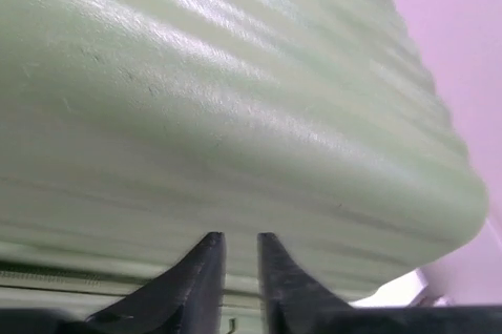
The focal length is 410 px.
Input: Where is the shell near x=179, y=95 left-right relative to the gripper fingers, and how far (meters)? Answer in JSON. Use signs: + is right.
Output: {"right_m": -0.016}
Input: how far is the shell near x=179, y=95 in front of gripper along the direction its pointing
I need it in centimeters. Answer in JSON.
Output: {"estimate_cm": 1.6}
